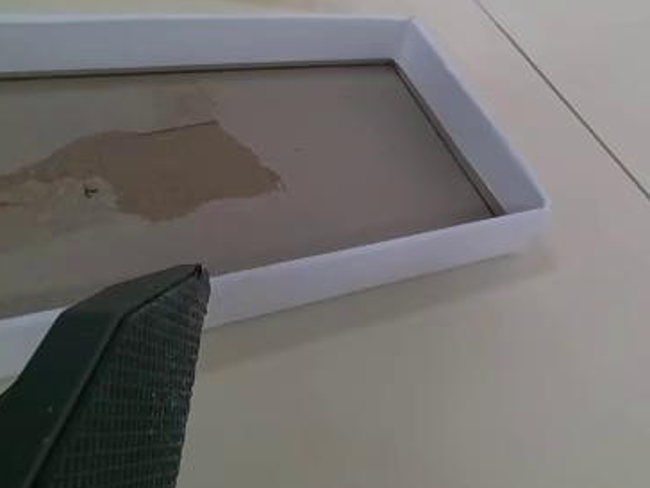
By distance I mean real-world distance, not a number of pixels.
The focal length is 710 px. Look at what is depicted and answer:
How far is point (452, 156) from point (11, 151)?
5.57 inches

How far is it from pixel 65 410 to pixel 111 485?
10 mm

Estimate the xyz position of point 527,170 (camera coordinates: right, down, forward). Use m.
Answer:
(0.068, -0.025, 0.232)

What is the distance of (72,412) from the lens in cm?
6.4

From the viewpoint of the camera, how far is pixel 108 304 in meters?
0.080

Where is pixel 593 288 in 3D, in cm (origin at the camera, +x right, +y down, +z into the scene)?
(9.1, 1.5, 23.0)

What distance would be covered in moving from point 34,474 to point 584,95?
11.87 inches

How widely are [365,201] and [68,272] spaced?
0.301 ft

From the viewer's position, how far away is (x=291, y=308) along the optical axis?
0.191 meters

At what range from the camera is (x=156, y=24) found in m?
0.229

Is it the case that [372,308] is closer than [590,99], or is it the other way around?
[372,308]

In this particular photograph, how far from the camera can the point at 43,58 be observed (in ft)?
0.721

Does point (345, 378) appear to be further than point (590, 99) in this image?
No

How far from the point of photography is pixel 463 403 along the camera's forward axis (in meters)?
0.189

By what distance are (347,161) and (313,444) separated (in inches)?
3.97

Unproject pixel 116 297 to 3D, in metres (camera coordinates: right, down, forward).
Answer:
(-0.024, 0.006, 0.083)

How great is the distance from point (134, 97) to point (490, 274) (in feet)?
0.411

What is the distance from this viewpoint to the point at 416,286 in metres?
0.210

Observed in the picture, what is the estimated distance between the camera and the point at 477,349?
0.660 feet

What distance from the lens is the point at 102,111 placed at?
218mm
